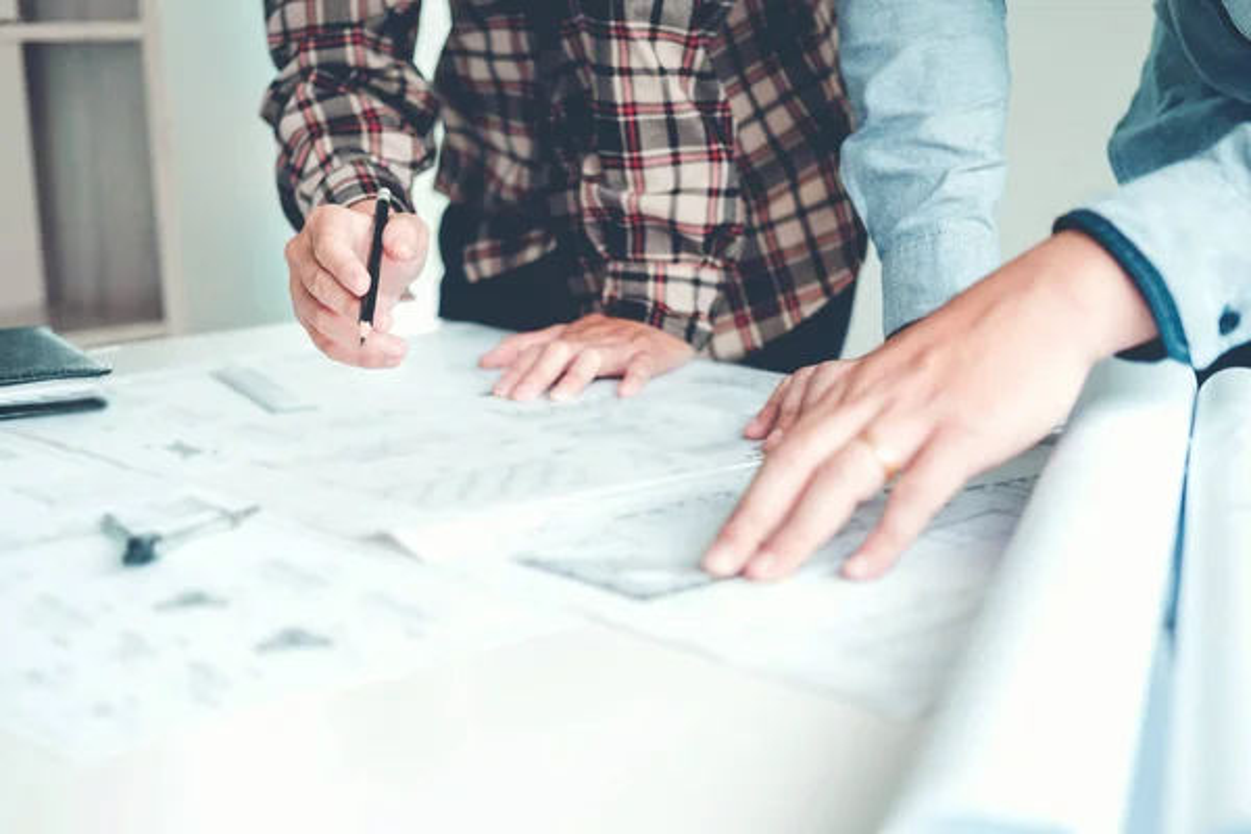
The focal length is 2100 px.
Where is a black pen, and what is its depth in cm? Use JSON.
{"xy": [374, 263], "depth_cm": 140.7}
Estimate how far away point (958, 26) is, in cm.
141.9
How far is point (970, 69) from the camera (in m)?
1.421
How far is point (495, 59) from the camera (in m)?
1.781
